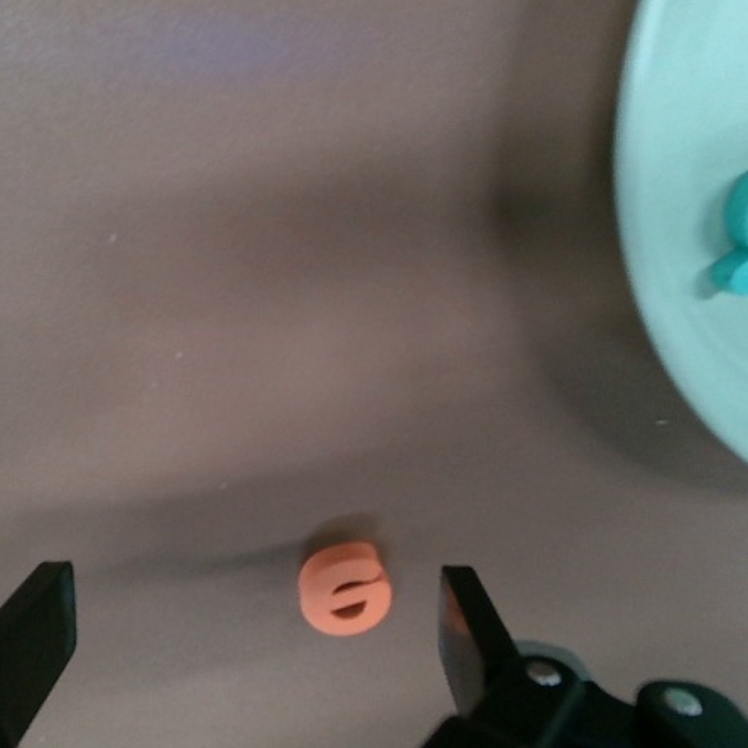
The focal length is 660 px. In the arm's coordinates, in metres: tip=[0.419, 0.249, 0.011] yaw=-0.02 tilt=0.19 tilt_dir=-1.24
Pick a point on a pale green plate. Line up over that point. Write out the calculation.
Pale green plate: at (731, 85)
Going straight down, the gripper lands at: (262, 538)
Gap right in the image ~ 0.110 m
Gap up in the image ~ 0.118 m
Image right, in the arm's axes = (cos(yaw), sin(yaw)) = (cos(-0.02), sin(-0.02)) = (1.000, -0.020)
Image up, in the arm's axes = (-sin(yaw), cos(yaw)) = (0.020, 1.000)
Move = gap right * image right + gap up * image up = 0.110 * (1.000, -0.020) + 0.118 * (0.020, 1.000) = (0.112, 0.116) m
Target = tip + move = (0.419, 0.249) + (0.112, 0.116) = (0.531, 0.365) m
Distance to move = sqrt(0.112**2 + 0.116**2) = 0.161 m
Lined up already (within 0.02 m)? 0.161 >= 0.02, so no
